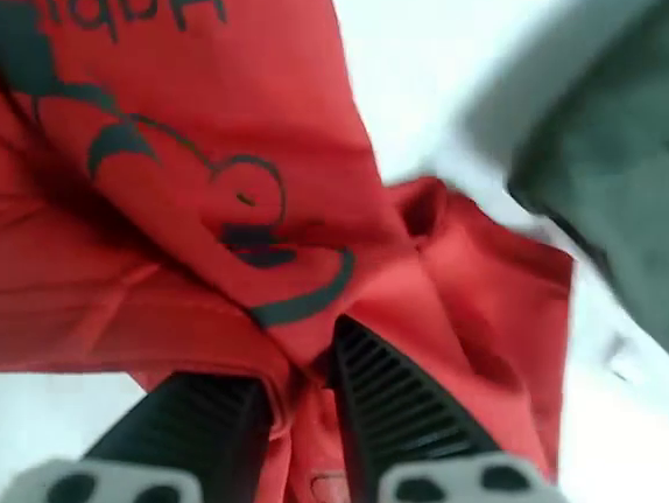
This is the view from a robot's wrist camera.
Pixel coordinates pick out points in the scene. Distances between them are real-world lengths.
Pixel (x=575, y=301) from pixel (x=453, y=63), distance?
111 mm
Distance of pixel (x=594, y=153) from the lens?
172 mm
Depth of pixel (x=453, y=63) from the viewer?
204 mm
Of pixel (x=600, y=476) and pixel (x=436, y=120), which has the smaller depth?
pixel (x=436, y=120)
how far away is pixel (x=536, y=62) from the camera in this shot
209 mm
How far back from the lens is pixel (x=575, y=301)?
228 mm
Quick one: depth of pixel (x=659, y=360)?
234 mm
